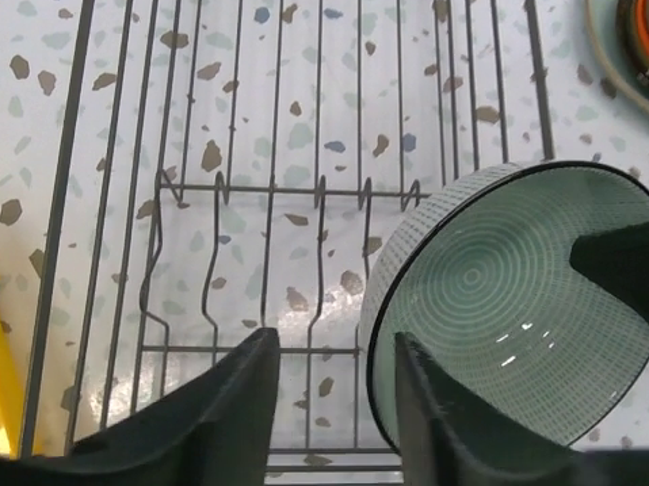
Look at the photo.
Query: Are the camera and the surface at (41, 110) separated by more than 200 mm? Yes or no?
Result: yes
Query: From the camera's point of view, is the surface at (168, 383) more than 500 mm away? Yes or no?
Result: no
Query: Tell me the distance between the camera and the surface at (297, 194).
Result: roughly 391 mm
